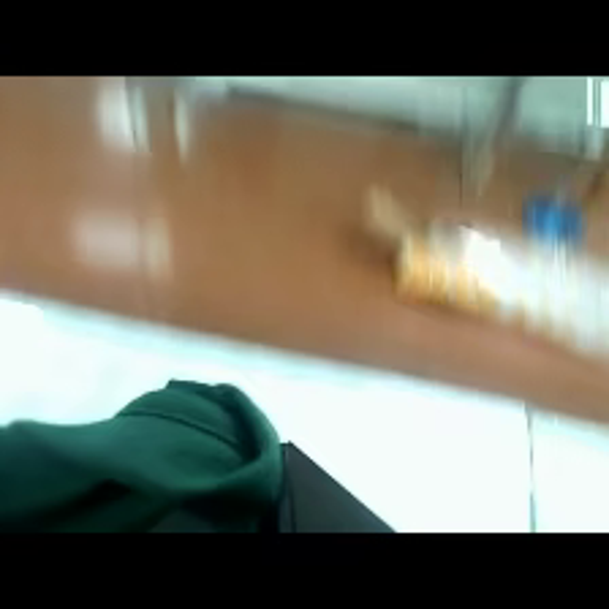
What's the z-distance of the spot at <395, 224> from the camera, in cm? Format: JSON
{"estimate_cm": 109.6}
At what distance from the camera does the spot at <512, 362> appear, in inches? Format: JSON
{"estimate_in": 36.0}
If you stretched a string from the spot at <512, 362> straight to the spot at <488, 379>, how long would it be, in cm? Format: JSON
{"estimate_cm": 5.4}
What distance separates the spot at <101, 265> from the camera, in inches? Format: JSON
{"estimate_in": 38.1}
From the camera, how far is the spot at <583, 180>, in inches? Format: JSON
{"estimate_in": 48.8}
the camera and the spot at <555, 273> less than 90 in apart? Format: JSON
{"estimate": true}
